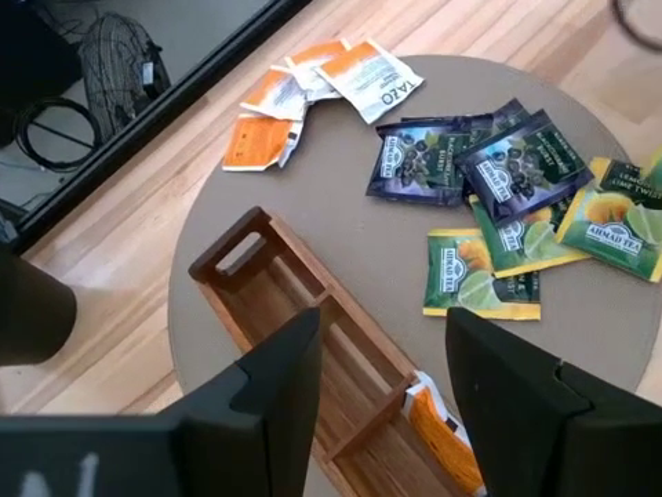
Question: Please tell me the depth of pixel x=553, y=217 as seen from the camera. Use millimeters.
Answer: 299 millimeters

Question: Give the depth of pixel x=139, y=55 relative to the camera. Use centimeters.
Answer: 123.9 centimeters

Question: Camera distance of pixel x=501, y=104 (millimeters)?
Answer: 353 millimeters

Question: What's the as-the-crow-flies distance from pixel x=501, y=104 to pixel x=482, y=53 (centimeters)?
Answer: 5.8 centimeters

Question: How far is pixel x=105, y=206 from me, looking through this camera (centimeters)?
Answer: 47.4 centimeters

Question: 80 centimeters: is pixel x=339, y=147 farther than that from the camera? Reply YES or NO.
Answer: NO

